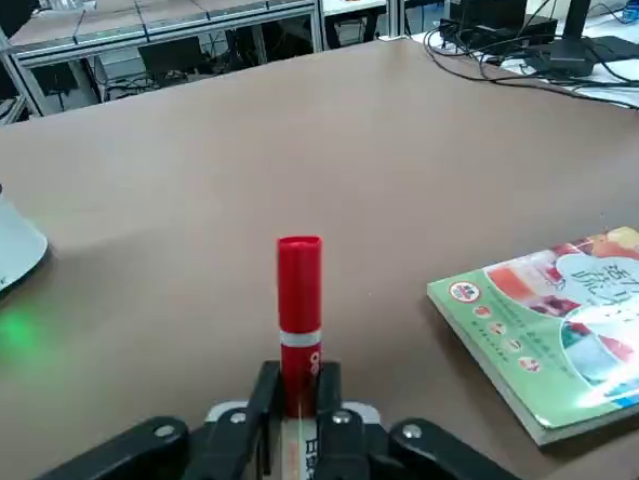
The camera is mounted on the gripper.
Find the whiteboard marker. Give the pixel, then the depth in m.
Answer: [298, 297], 0.14 meters
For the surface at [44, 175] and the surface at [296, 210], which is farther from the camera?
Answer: The surface at [44, 175]
